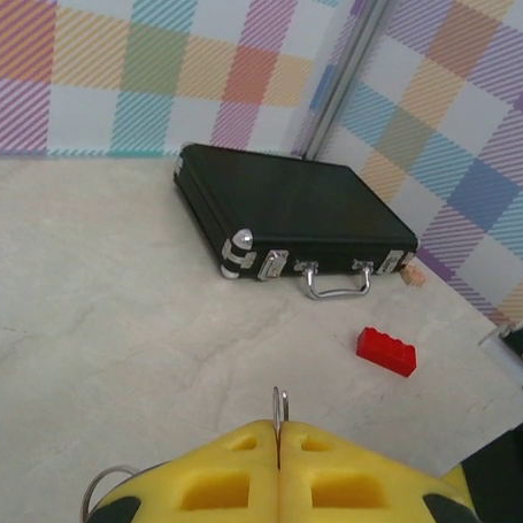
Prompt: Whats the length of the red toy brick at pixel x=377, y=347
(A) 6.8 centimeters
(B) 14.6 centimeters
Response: (A) 6.8 centimeters

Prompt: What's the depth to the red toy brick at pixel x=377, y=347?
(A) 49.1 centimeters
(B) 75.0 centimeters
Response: (A) 49.1 centimeters

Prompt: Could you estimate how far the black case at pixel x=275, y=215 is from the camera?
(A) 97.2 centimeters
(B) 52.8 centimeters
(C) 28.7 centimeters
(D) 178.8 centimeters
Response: (B) 52.8 centimeters

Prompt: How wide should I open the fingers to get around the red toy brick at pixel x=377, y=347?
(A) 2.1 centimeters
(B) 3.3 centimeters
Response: (B) 3.3 centimeters

